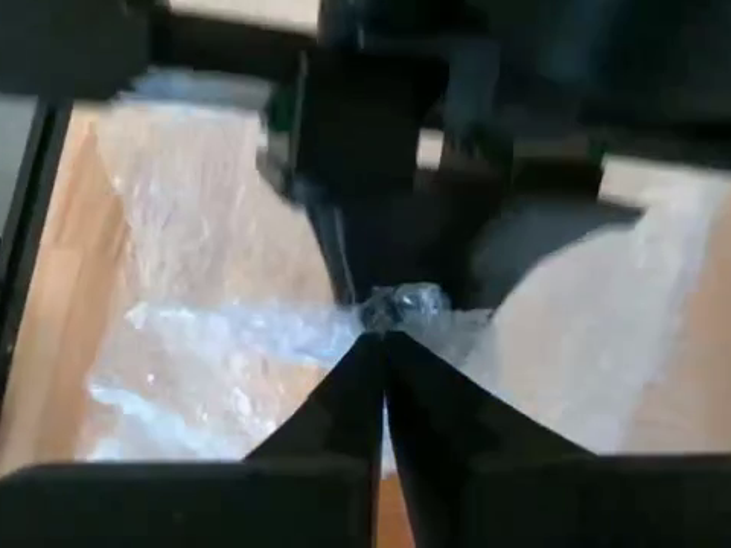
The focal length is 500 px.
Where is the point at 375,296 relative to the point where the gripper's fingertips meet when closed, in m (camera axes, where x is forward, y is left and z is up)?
(0.010, 0.003, 0.014)

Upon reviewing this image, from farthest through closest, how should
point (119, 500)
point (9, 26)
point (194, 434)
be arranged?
1. point (194, 434)
2. point (9, 26)
3. point (119, 500)

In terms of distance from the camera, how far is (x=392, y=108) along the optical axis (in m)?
0.092

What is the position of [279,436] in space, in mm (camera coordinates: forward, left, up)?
(61, 11, -20)

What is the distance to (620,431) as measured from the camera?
10.86 inches

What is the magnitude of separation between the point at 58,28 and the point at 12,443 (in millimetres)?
243

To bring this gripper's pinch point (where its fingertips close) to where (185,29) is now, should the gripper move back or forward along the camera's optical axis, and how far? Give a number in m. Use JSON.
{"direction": "back", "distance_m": 0.033}

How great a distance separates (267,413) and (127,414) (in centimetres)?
7.1

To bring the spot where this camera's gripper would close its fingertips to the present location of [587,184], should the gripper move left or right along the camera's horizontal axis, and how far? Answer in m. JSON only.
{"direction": "right", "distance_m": 0.047}

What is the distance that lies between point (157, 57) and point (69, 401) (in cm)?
22.8

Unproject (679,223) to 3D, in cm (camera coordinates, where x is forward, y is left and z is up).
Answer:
(30.7, -19.0, 3.1)

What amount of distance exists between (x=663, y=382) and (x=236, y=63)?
0.965 ft

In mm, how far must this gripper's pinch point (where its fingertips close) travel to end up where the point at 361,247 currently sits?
26

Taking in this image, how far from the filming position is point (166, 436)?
0.807ft

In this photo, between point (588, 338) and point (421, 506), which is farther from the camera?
point (588, 338)

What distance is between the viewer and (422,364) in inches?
3.41

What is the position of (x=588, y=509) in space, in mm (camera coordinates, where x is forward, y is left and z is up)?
(36, -16, -17)

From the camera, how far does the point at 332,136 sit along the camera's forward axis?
90 mm

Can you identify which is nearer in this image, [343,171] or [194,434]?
[343,171]

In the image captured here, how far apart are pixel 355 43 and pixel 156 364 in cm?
21.5

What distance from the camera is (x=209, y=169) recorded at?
0.910 feet

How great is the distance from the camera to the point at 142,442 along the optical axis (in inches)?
9.60

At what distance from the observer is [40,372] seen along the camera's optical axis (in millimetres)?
244

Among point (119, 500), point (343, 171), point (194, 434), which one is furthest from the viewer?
point (194, 434)

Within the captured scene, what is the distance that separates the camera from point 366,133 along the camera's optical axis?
92 mm

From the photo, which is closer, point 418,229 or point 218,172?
point 418,229

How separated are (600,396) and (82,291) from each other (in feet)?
0.943
